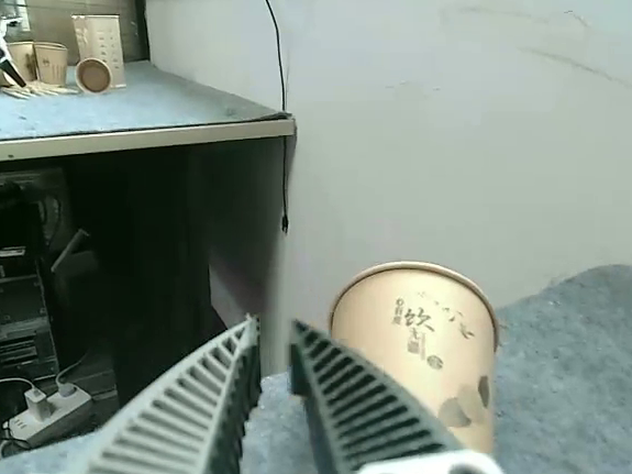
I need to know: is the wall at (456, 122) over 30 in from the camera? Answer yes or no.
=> No.
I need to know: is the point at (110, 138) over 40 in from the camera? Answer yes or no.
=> No.
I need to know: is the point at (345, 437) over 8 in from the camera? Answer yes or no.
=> No.
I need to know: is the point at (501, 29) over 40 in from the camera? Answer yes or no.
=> No.
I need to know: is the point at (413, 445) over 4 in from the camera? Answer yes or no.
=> No.
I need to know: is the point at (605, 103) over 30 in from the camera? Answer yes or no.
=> No.
